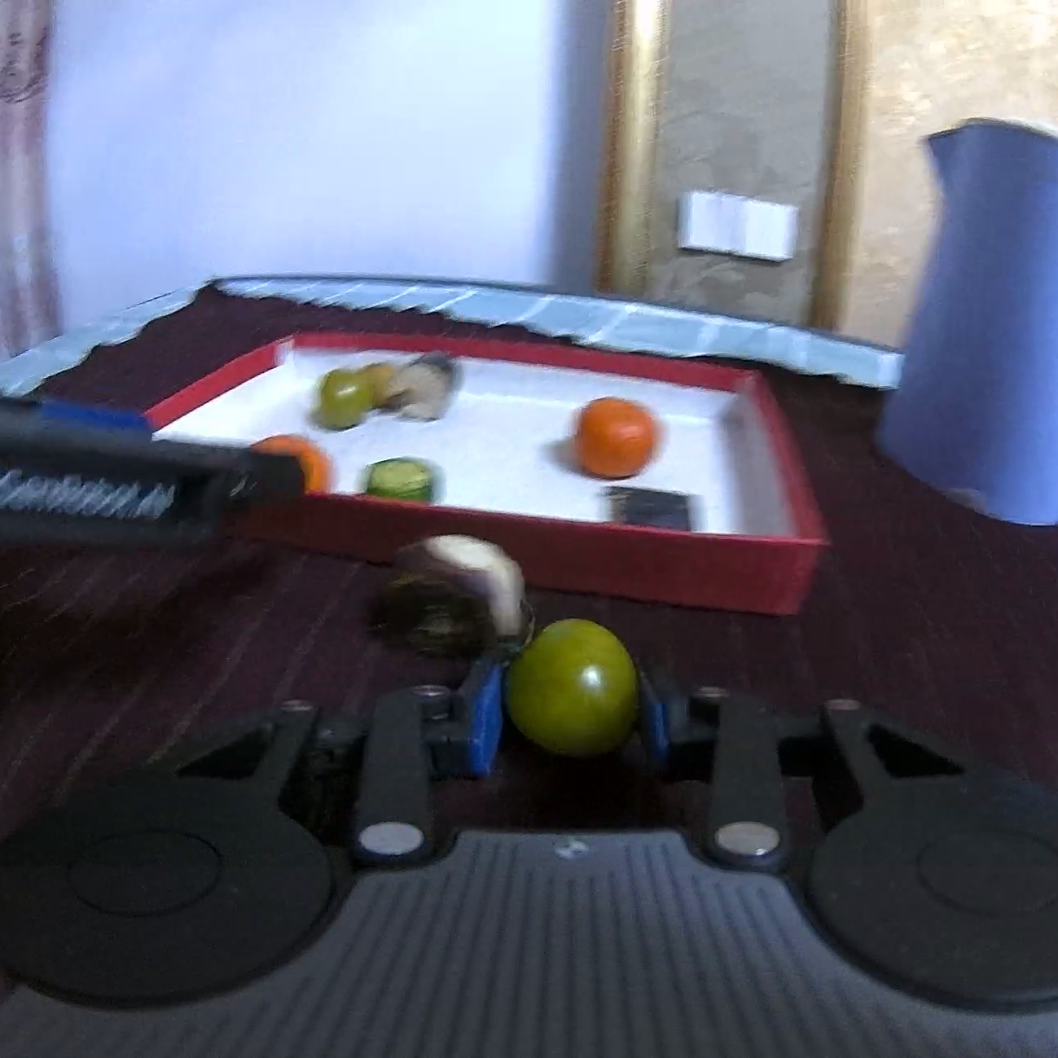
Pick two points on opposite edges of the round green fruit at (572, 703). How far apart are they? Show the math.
Physical size ≈ 3.0 cm
Edges: (572, 618), (572, 757)
Size in the image = 757 − 618 = 139 px
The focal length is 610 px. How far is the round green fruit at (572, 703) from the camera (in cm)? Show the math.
Distance = focal length × physical size / size in the image = 610 × 3.0 / 139 = 13.2 cm
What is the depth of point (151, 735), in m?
0.138
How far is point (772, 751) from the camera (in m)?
0.076
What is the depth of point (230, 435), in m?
0.313
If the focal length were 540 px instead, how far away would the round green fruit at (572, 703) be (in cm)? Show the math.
Distance = focal length × physical size / size in the image = 540 × 3.0 / 139 = 11.7 cm
